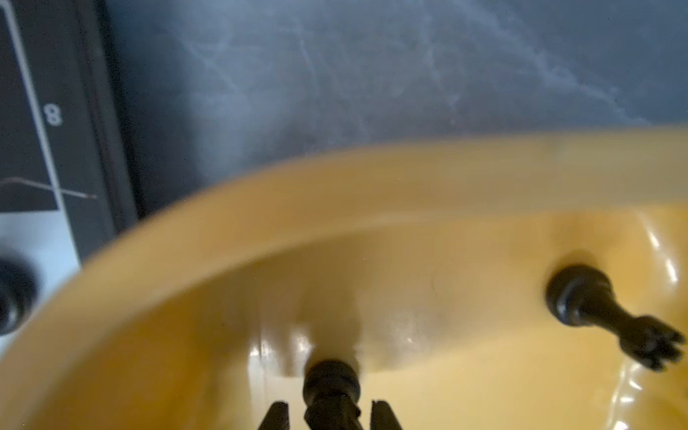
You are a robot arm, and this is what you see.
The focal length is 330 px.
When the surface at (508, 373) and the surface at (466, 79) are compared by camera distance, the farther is the surface at (508, 373).
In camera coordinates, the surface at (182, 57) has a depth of 8.0 centimetres.
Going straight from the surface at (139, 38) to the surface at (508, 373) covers 13.9 centimetres.
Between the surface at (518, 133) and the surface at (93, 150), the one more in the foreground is the surface at (93, 150).
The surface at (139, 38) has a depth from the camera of 7.7 centimetres.
